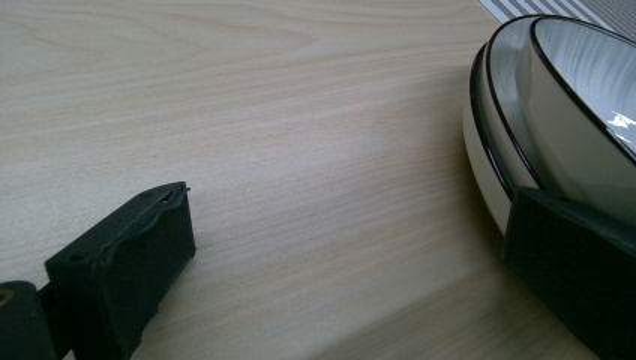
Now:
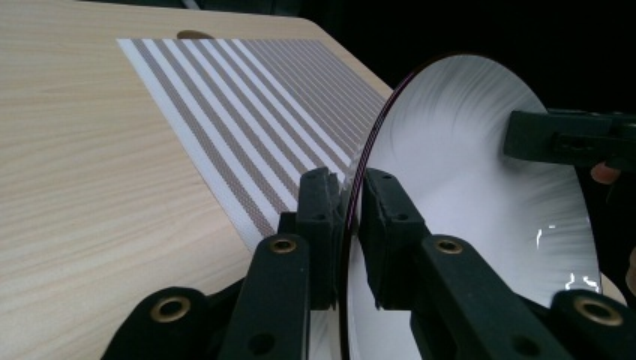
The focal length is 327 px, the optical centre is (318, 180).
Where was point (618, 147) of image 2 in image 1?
moved
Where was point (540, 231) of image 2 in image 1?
out of view
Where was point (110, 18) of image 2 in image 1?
out of view
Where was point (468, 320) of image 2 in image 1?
on the gripper
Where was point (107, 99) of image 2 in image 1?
out of view
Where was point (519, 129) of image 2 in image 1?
moved
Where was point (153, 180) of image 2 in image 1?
out of view
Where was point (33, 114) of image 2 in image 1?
out of view
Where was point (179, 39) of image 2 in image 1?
out of view
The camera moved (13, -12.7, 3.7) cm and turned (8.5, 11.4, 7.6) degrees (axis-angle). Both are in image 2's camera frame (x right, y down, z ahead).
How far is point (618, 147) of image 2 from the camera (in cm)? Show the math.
Same point in image 1: it moved, so can't triangulate
Depth by eye ≈ 14.8 cm
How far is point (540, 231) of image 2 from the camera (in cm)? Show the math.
Same point in image 1: out of view, so can't triangulate
Depth by eye ≈ 19.7 cm
